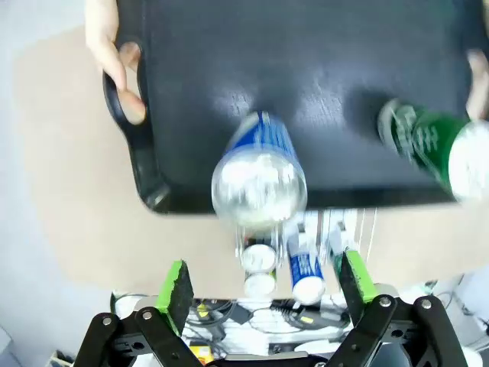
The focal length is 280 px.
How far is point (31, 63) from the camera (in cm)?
41.5
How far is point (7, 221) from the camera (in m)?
1.68
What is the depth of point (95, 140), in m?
0.47
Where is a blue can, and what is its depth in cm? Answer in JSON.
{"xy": [308, 279], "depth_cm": 38.6}
